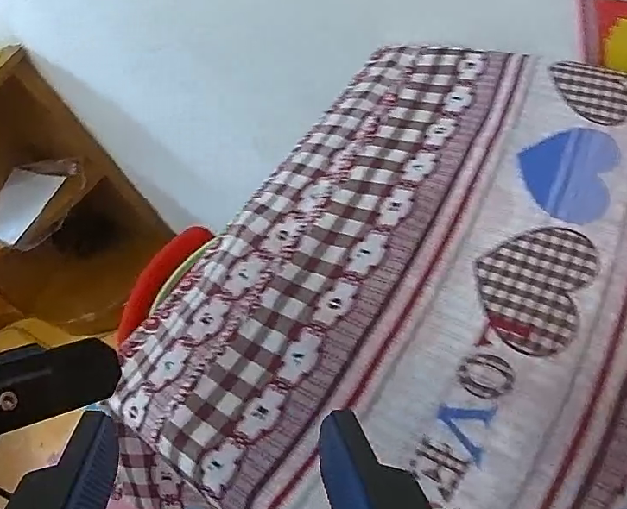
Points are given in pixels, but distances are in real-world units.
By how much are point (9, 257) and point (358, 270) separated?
4.631 feet

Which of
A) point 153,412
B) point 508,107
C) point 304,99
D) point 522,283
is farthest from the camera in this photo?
point 304,99

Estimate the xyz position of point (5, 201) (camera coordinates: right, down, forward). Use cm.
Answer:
(-81.9, -15.5, 125.6)

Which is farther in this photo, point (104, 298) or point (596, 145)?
point (104, 298)

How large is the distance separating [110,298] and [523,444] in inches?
53.48

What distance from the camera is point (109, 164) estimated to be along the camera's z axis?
3.858 feet

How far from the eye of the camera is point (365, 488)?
0.089 meters

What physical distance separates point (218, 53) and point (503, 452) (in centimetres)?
57.0

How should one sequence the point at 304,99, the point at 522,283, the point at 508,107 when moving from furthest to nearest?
the point at 304,99 > the point at 508,107 > the point at 522,283

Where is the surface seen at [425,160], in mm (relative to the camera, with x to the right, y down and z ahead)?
(79, -65, 364)

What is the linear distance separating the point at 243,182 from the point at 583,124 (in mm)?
655

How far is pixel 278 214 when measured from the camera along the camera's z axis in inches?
15.09

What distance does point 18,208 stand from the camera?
1215 millimetres

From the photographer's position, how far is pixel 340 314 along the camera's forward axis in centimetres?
31.0

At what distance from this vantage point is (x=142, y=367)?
1.137ft

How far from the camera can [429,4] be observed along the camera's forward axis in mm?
416

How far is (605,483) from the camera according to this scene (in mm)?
204

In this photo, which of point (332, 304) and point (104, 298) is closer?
point (332, 304)

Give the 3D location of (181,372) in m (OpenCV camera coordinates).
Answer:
(-0.083, 0.075, 0.325)

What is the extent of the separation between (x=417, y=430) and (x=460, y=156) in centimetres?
18.9

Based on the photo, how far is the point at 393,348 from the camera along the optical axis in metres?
0.288

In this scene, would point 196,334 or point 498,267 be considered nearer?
point 498,267

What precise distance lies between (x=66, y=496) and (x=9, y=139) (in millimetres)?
1511
